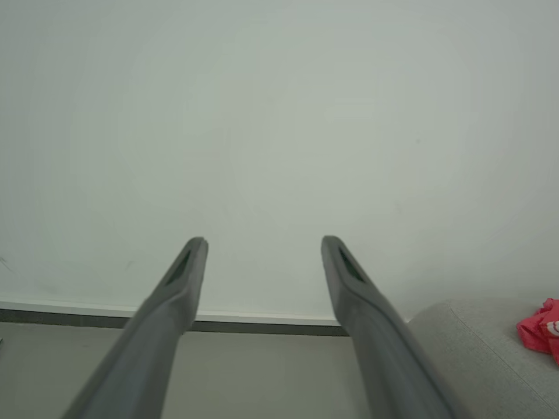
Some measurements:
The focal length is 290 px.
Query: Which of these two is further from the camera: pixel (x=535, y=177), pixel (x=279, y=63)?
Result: Pixel (x=535, y=177)
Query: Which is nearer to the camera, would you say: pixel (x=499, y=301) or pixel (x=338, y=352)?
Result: Pixel (x=499, y=301)
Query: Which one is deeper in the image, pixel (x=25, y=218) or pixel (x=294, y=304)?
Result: Pixel (x=294, y=304)
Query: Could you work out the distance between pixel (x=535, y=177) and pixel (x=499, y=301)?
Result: 431 mm
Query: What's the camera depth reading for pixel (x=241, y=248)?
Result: 671 mm
